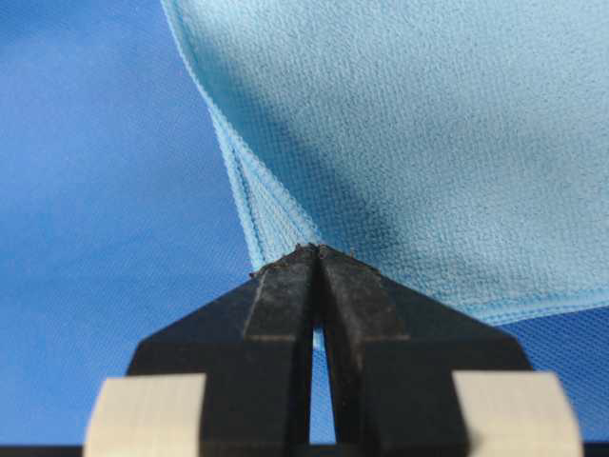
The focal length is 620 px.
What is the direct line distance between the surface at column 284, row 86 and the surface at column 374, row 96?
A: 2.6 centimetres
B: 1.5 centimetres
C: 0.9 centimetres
A
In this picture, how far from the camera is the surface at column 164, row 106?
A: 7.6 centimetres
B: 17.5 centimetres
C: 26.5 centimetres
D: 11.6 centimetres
B
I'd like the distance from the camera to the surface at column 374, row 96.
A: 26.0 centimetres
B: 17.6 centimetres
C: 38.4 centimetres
B
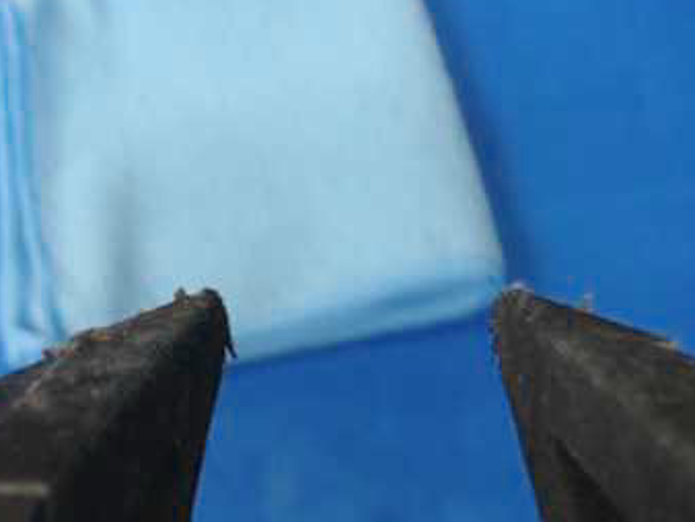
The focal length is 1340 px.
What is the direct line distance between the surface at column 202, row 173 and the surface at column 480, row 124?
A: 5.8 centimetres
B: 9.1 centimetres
B
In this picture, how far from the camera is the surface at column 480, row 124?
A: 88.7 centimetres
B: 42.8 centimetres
B
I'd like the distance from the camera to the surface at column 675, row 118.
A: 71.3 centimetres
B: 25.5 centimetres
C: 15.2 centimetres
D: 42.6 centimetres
D
